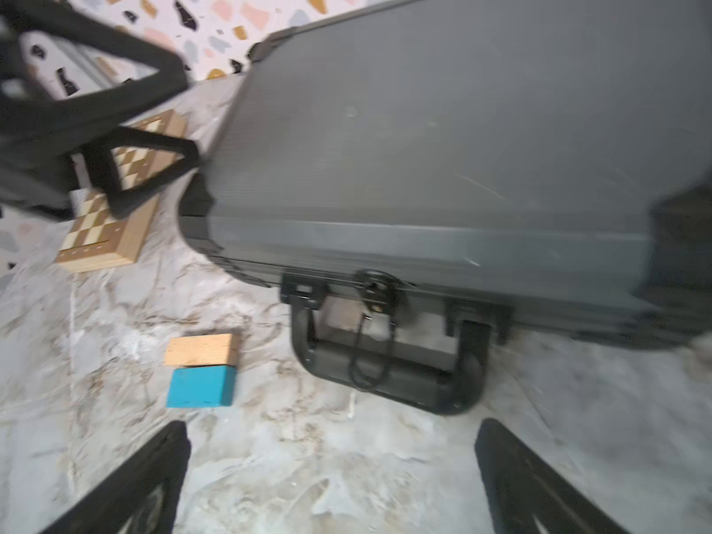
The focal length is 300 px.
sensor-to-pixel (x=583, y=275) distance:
12.9 cm
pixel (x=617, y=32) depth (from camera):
15.9 cm
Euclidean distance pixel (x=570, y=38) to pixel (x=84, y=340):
51.5 cm
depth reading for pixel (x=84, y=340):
33.9 cm
